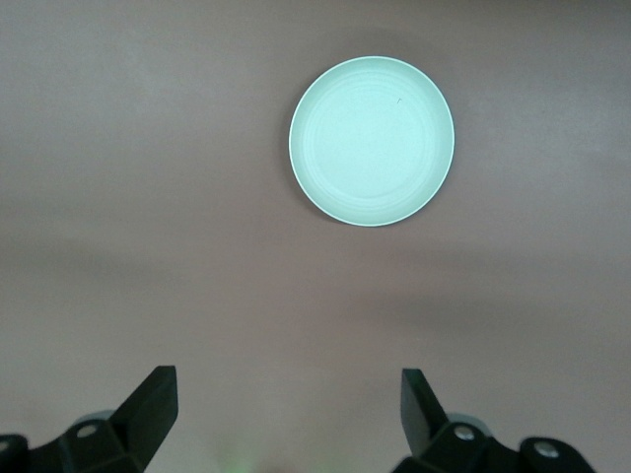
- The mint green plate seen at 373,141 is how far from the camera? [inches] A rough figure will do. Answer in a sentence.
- The distance from the camera to the mint green plate seen at 373,141 is 21 inches.
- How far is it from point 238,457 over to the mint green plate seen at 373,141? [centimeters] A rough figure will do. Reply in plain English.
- Straight-line distance, point 238,457 to the mint green plate seen at 373,141: 57 centimeters.
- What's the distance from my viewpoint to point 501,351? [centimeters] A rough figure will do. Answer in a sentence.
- The z-distance from the camera to point 501,351 is 60 centimeters.
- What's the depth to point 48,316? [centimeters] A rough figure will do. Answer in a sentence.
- Point 48,316 is at a depth of 59 centimeters.
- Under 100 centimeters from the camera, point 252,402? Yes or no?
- Yes.
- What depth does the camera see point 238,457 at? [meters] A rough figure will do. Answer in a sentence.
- The depth of point 238,457 is 0.65 meters.
